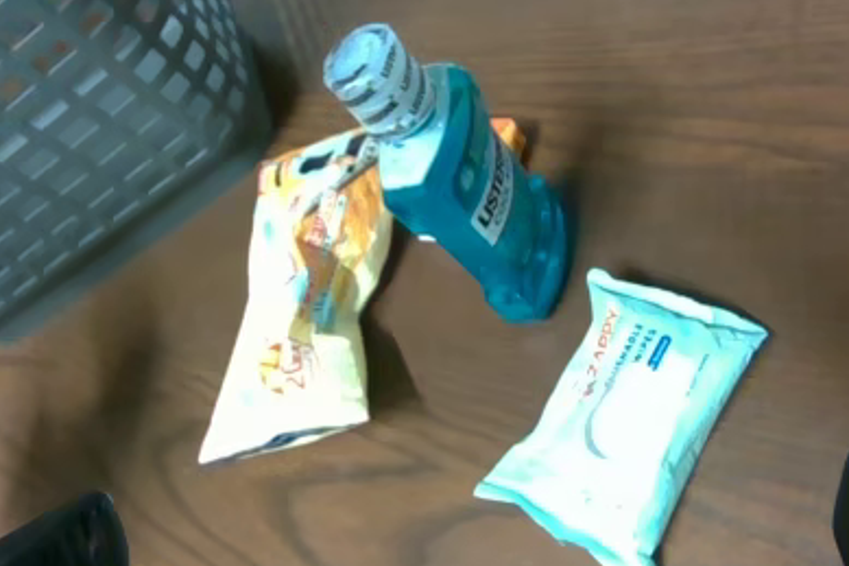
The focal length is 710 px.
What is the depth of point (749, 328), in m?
0.312
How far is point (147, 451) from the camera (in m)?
0.464
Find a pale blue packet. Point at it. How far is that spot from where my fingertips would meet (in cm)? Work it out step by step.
Where the fingertips would meet: at (454, 532), depth ≈ 9.5 cm
Pale blue packet: at (596, 473), depth ≈ 29.5 cm
Ahead = object depth - fingertip depth = 29.5 - 9.5 = 20.0 cm
Right of the fingertips ≈ 5.9 cm
Down from the fingertips ≈ 4.9 cm
Total distance = √(ahead² + right² + down²) = √(20.0² + 5.9² + 4.9²) = 21.4 cm
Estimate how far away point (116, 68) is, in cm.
42.8
